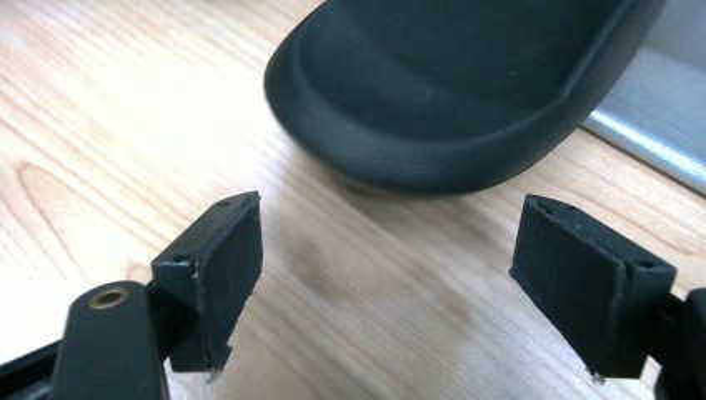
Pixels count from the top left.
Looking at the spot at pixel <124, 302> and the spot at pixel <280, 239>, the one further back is the spot at pixel <280, 239>.
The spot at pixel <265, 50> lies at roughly 17 cm from the camera.
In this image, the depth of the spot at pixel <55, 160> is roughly 13 cm.
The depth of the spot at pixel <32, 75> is 15 cm.
